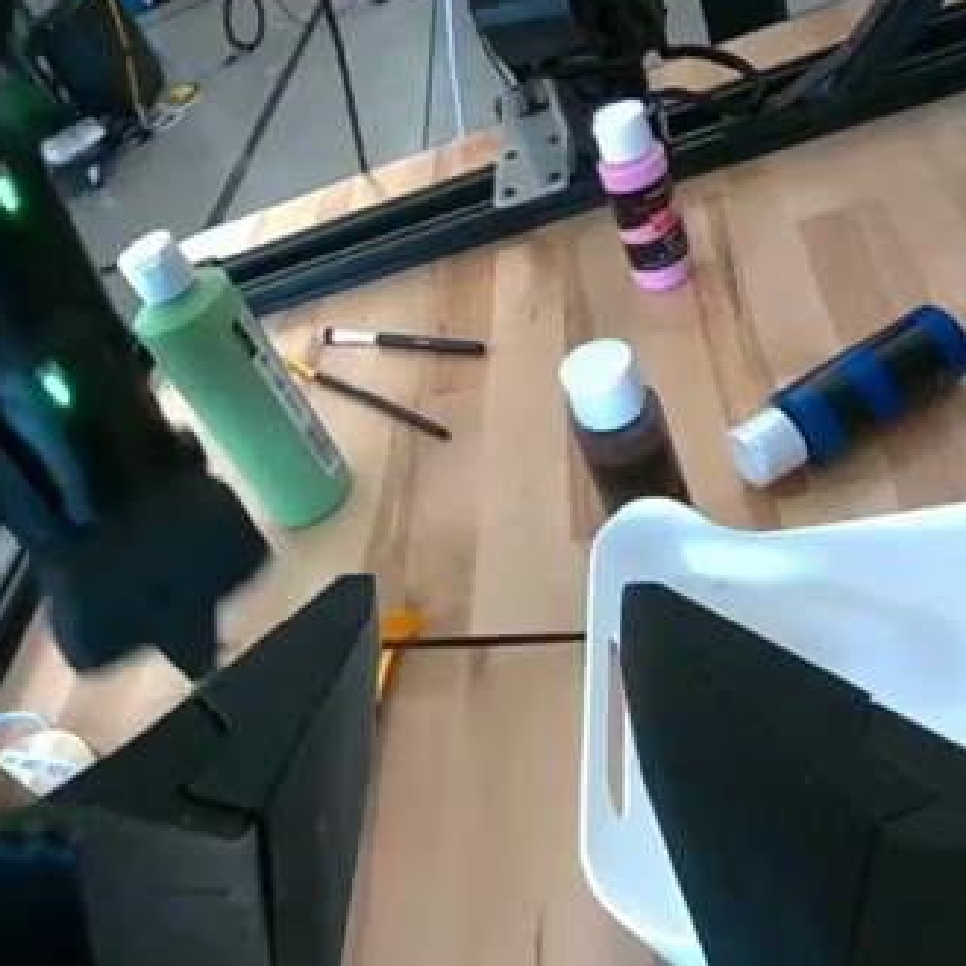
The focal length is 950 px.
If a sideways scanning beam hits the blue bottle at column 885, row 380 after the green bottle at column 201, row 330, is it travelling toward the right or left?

Right.

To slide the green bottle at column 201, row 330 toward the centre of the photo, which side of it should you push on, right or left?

Left.

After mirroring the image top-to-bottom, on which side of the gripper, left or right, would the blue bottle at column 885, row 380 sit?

Right.

